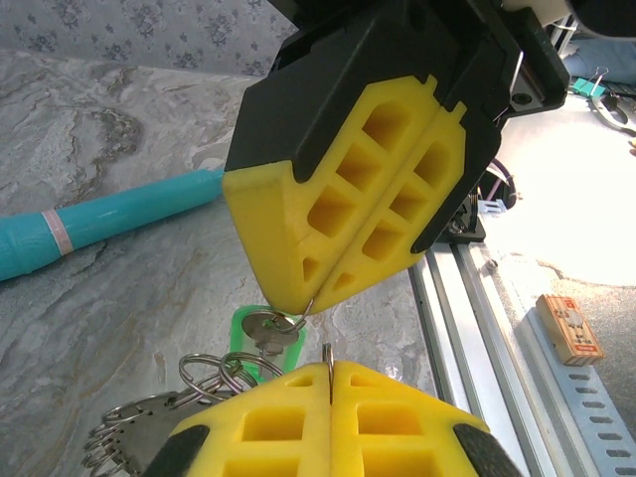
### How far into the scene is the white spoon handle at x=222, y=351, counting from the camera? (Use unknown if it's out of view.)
unknown

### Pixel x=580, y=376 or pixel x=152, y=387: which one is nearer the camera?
Pixel x=152, y=387.

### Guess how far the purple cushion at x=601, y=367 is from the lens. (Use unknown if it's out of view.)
unknown

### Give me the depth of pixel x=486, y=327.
13 inches.

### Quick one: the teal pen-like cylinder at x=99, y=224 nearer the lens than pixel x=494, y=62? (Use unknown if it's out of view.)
No.

